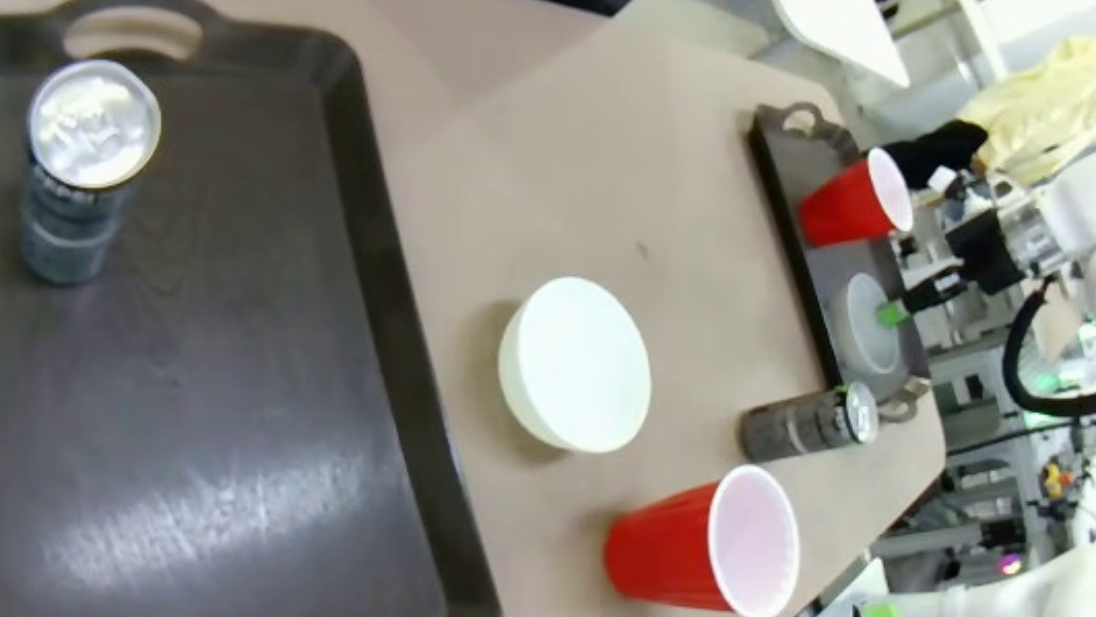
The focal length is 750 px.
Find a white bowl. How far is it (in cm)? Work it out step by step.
Location: (576, 370)
Opposite edges: (573, 277), (573, 450)
Apparent size = 450 - 277 = 173 px
Actual size ~ 11.1 cm
Distance = focal length * actual size / apparent size = 750 * 11.1 / 173 = 48.1 cm
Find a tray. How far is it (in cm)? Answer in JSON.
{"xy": [213, 518], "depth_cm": 31.8}
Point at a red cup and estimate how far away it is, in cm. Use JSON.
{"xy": [865, 201], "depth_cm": 76.0}
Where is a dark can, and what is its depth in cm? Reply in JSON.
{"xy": [93, 116], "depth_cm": 21.3}
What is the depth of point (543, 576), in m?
0.460
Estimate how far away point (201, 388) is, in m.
0.329
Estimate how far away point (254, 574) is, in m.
0.327
